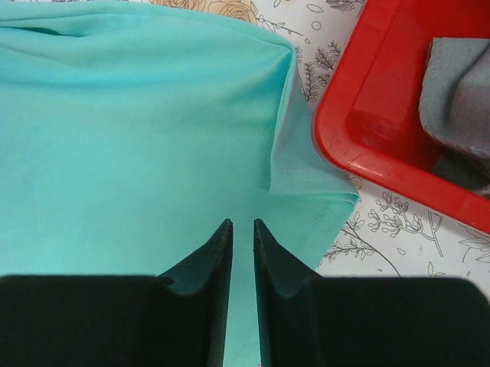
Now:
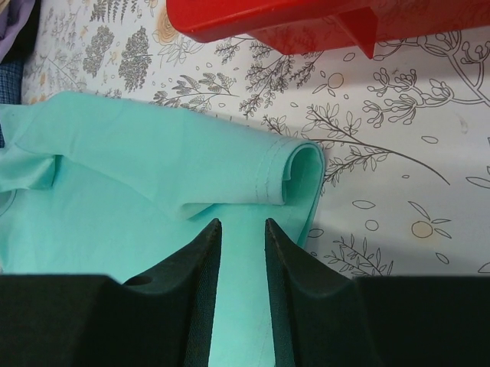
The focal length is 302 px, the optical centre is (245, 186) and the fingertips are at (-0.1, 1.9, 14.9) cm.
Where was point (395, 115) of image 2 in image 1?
[387, 228]
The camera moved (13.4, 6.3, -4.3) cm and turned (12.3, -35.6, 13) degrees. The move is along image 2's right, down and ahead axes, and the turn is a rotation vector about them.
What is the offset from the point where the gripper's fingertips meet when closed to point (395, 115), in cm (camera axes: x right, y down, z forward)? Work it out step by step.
Same point in image 1: (387, 228)
Lens distortion: small
Without the rotation = (387, 228) rotated by (-12.3, 35.6, -13) degrees = (845, 268)
Disparity in x = 845 - 395 = 450 px
Pixels from centre = 845 - 245 = 600 px
Depth = (focal length * move right - pixels from centre * move ahead) / disparity = (302 * 13.4 - 600 * (-4.3)) / 450 = (4046.8 - (-2580)) / 450 = 6626.8 / 450 = 14.7 cm
Right of the camera = (x - centre x) * depth / focal length = (395 - 245) * 14.7 / 302 = 7.3 cm
Down from the camera = (y - centre y) * depth / focal length = (115 - 186) * 14.7 / 302 = -3.5 cm
From the fingertips = (right, down, depth) - fingertips = (7.3, -3.5, 14.7) - (-0.1, 1.9, 14.9) = (7.4, -5.4, -0.2) cm
Would the fingertips close on that exact spot? no
